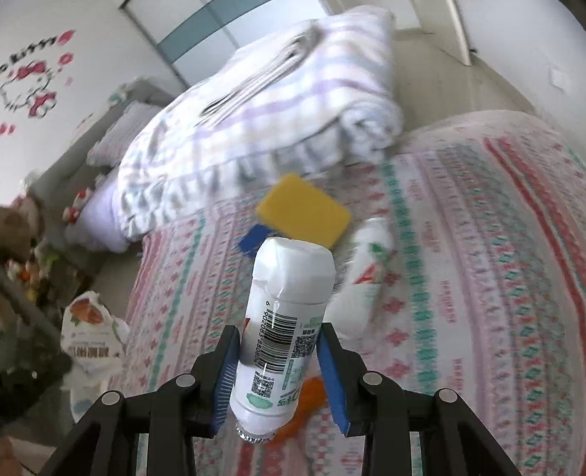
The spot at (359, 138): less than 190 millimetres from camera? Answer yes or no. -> No.
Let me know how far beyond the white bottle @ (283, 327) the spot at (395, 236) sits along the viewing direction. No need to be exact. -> ~149 millimetres.
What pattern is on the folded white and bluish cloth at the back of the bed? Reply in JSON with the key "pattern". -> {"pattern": "checked"}
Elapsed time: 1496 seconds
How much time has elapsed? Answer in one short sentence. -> The elapsed time is 1496 seconds.
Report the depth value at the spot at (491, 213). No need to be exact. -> ~209 millimetres.
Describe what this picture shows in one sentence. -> A black two-fingered gripper is around a white bottle above a bed, where a yellow block and other items lie on the patterned cover.
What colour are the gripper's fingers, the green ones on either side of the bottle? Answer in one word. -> Black
